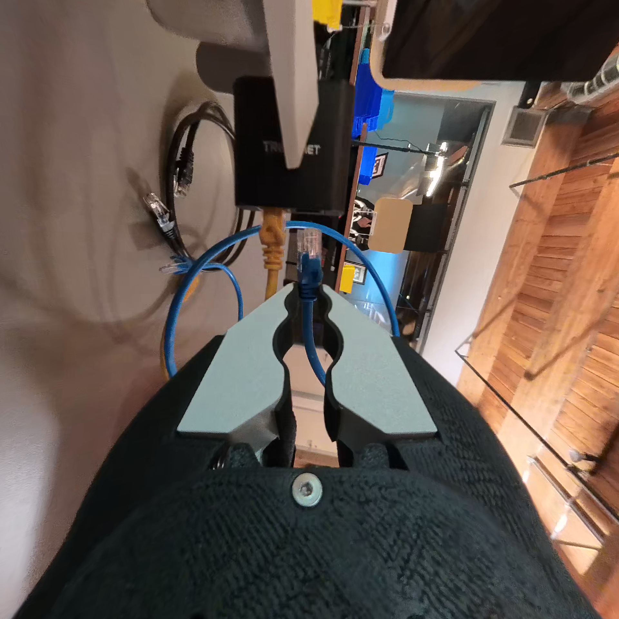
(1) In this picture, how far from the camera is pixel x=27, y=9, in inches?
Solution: 5 in
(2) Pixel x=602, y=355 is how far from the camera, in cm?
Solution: 248 cm
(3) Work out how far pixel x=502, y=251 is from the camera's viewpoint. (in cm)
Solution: 364 cm
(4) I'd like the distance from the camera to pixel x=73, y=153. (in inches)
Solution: 6 in
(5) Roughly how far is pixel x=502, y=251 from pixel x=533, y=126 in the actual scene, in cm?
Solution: 151 cm
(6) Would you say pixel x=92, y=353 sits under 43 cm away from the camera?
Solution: yes
